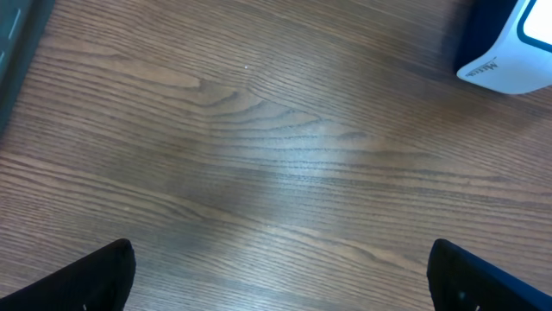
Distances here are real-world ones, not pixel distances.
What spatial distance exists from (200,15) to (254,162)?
0.162 meters

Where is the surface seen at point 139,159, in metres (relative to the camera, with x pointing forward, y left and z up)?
(0.282, 0.139, -0.003)

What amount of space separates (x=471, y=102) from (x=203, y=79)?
1.017ft

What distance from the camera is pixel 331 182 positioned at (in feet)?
1.015

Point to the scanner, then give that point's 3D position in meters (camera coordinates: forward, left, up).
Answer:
(511, 47), at (0.261, -0.221, 0.102)

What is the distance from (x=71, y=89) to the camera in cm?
27.3

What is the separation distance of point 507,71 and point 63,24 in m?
0.448

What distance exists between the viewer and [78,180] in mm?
275

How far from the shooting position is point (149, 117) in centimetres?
28.3

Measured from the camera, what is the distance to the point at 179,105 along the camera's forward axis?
11.29 inches

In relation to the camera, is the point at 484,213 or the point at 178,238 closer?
the point at 178,238

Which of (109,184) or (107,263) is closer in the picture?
(107,263)

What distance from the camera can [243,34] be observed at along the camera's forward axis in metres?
0.294

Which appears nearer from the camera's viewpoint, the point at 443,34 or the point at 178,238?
the point at 178,238

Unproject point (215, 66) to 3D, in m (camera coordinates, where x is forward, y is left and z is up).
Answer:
(0.291, 0.064, 0.093)

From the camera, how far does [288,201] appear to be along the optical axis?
0.995 ft

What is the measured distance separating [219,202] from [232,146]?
60 millimetres

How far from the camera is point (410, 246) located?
0.323 metres
